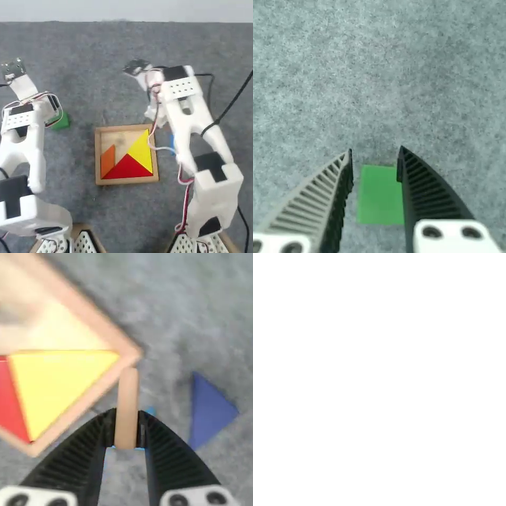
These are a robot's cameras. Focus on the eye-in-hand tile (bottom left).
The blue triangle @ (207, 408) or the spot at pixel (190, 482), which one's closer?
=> The spot at pixel (190, 482)
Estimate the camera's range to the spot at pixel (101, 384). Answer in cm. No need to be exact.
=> Approx. 16 cm
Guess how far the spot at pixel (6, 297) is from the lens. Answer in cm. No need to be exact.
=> Approx. 15 cm
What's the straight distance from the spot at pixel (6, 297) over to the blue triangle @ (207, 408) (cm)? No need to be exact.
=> Approx. 15 cm
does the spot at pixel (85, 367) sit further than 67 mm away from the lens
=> Yes
